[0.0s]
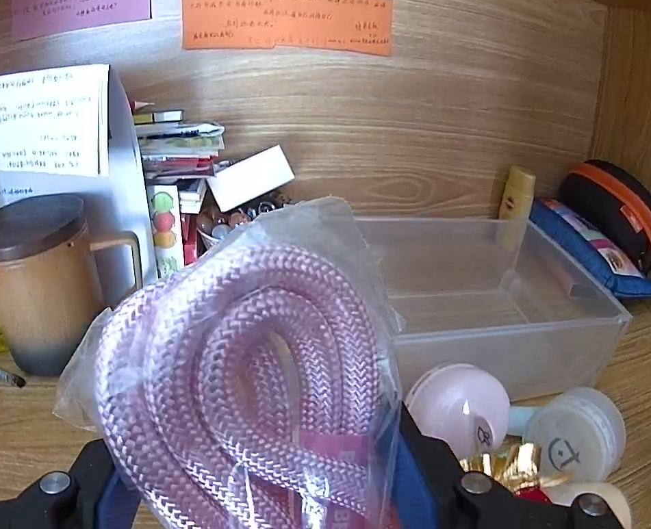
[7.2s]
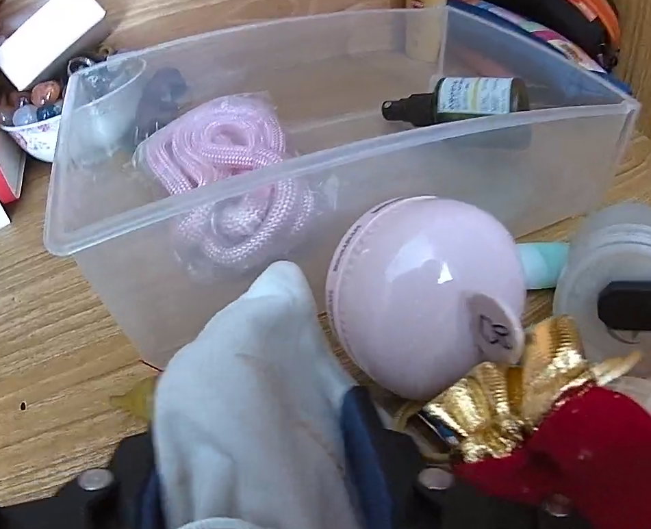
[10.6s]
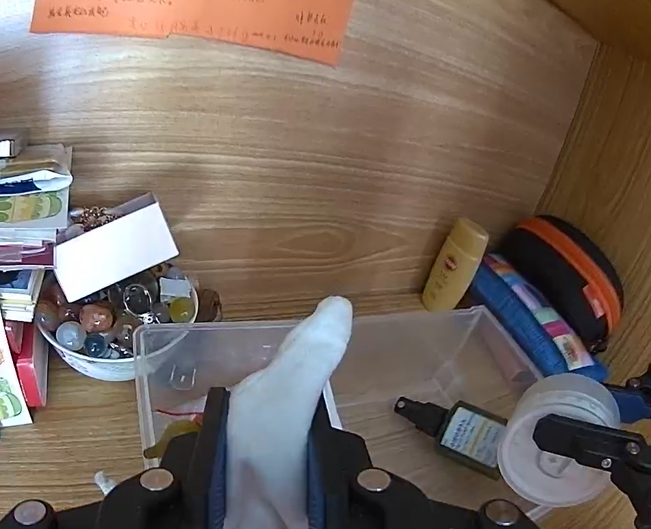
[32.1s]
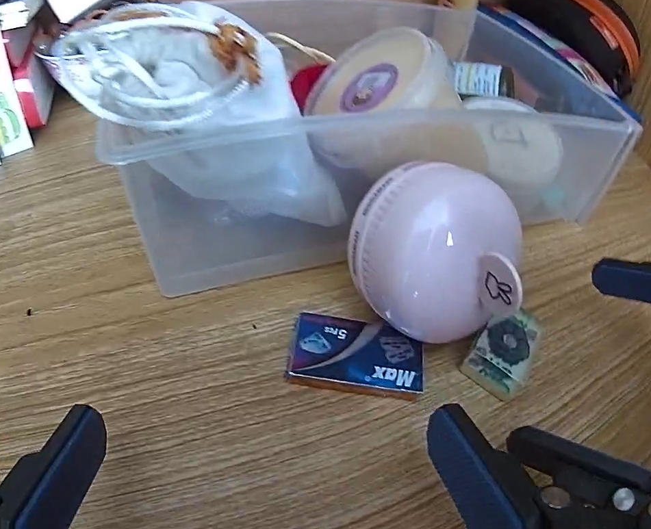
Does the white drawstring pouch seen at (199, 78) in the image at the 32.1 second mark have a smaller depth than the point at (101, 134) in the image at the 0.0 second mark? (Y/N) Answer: Y
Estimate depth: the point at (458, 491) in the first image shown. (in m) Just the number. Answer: 0.073
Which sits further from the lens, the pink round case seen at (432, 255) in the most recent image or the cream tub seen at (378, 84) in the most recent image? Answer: cream tub
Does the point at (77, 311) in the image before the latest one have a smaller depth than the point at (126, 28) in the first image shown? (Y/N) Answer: Y
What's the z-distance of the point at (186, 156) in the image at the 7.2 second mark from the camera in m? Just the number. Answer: 0.198
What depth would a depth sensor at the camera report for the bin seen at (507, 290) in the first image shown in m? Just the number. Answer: 0.402
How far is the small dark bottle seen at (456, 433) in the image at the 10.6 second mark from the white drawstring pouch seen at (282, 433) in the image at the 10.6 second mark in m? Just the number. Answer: 0.197
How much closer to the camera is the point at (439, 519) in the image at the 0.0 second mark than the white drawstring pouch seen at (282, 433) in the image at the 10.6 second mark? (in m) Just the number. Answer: 0.025
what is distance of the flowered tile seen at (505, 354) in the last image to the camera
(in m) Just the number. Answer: 0.148
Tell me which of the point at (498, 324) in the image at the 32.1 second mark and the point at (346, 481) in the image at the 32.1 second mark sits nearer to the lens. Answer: point at (346, 481) in the image at the 32.1 second mark
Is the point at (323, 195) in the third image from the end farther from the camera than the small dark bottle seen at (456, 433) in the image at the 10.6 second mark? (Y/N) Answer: N
